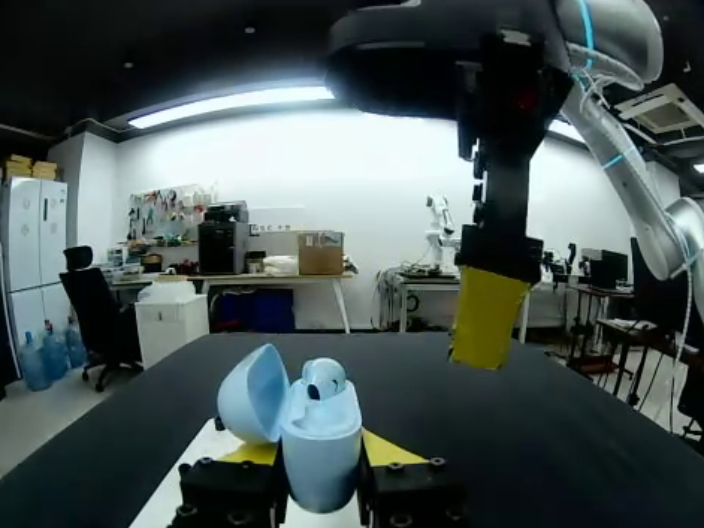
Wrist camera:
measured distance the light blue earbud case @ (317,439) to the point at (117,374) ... 2.82 meters
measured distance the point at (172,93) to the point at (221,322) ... 2.45 meters
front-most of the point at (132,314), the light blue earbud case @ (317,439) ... the light blue earbud case @ (317,439)
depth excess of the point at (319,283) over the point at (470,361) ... 2.91 meters
